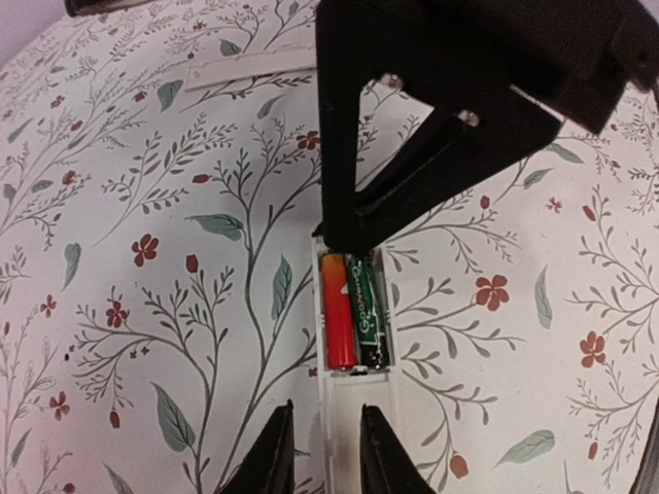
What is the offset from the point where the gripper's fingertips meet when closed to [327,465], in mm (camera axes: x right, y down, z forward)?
(0, 35, 24)

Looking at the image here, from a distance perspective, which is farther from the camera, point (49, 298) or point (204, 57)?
point (204, 57)

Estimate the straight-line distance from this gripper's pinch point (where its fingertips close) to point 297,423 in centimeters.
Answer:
4.0

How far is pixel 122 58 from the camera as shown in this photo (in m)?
0.245

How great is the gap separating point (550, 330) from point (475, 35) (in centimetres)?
13.5

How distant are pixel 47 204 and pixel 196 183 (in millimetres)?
111

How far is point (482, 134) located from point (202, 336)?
0.430 feet

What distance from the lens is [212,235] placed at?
6.44 inches

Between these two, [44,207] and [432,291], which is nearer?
[432,291]

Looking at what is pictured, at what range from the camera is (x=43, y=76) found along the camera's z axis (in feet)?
0.826

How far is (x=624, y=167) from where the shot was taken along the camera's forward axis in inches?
7.09

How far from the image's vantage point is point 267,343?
141mm

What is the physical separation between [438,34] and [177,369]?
0.151 meters

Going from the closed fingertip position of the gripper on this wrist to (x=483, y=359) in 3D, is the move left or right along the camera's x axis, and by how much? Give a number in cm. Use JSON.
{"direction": "right", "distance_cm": 6.6}

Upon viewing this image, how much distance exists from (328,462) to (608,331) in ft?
0.484

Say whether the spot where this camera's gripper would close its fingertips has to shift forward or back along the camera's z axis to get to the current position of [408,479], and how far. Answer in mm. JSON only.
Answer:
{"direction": "back", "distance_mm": 36}

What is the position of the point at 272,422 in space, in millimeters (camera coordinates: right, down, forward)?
(-14, 46, 81)

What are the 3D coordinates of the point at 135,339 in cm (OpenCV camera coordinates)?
(-8.8, 4.5, 14.1)

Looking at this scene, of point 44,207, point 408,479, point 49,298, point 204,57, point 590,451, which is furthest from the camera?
point 204,57

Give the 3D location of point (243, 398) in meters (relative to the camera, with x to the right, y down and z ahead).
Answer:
(-0.034, 0.064, 0.130)

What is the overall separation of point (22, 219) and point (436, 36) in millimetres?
254

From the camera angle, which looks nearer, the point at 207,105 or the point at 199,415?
the point at 199,415

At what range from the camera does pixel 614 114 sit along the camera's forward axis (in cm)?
20.4

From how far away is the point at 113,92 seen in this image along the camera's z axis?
8.75 inches

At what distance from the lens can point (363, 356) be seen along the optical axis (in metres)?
0.117

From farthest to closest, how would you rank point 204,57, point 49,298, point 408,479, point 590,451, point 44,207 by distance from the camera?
1. point 204,57
2. point 44,207
3. point 49,298
4. point 590,451
5. point 408,479

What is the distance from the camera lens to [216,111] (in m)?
0.202
